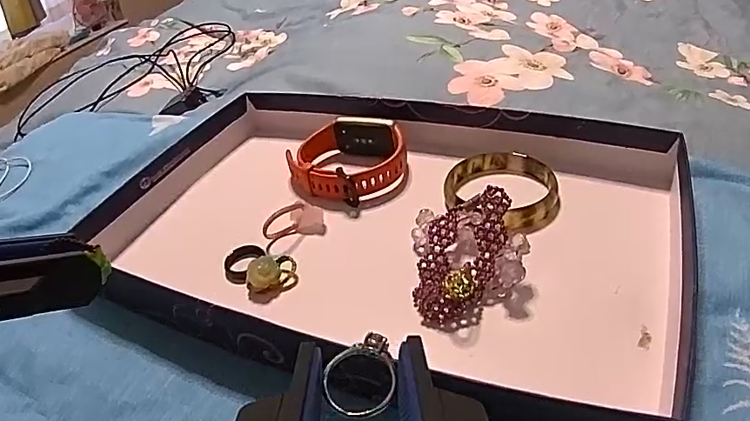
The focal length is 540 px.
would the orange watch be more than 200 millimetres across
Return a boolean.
false
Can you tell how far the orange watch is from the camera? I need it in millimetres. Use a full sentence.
The orange watch lies at roughly 329 millimetres from the camera.
